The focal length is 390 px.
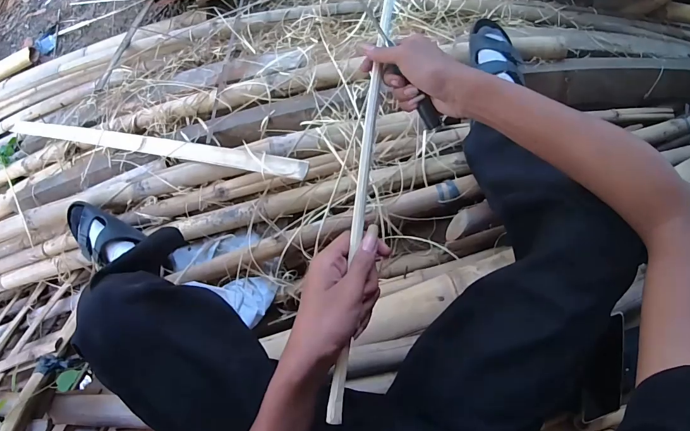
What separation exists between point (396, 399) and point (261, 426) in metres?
0.18

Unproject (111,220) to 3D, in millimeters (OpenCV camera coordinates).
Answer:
(-461, 6, 671)

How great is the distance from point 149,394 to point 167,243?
0.36 meters

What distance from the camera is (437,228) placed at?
770mm

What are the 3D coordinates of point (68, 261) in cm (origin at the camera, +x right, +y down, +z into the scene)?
(-65.4, 10.3, 74.9)

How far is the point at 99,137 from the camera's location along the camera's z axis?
2.605 ft

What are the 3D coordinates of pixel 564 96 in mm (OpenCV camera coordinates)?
(522, -285, 780)

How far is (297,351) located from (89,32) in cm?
153.4

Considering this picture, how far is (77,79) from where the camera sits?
975 millimetres

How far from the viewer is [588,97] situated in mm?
773

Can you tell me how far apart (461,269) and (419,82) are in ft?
1.08

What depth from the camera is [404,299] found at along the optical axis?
545 millimetres

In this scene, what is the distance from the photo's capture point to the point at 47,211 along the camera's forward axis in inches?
27.69

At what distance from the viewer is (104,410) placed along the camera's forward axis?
46.5 cm

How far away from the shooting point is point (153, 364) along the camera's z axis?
0.31m

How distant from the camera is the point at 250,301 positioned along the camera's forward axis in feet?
2.34
